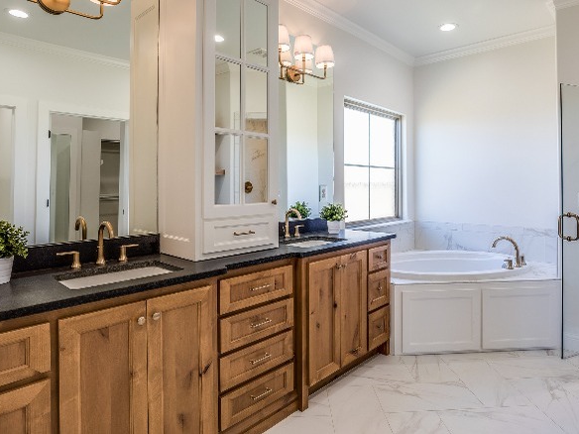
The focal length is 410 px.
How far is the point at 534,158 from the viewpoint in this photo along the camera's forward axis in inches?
144

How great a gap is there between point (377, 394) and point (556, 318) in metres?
1.60

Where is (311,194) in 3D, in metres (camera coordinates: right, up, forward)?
(0.18, 0.18, 3.22)

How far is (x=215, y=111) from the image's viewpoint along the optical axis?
2.08 metres

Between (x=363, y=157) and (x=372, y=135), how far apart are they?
28cm

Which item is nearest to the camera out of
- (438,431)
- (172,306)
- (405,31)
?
(172,306)

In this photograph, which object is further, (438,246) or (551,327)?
(438,246)

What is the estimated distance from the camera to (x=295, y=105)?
3.08m

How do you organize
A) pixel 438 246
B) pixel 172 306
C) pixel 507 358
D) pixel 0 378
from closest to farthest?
pixel 0 378 < pixel 172 306 < pixel 507 358 < pixel 438 246

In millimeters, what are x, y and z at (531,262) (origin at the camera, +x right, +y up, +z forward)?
(2204, -409, 3640)

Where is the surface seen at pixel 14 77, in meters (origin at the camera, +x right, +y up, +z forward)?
(-1.11, 0.56, 1.72)

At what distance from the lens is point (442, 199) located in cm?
430

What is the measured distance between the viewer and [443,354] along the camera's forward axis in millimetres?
2975

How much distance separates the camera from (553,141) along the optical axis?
3.54 m

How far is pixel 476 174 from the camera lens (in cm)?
406

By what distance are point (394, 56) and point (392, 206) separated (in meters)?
1.52

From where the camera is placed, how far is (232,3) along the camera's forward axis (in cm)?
217

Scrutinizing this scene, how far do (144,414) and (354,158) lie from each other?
2.87m

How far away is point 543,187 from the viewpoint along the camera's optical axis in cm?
363

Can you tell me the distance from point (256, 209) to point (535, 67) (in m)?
3.05

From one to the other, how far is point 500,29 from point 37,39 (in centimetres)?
357

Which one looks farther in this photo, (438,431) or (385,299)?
(385,299)
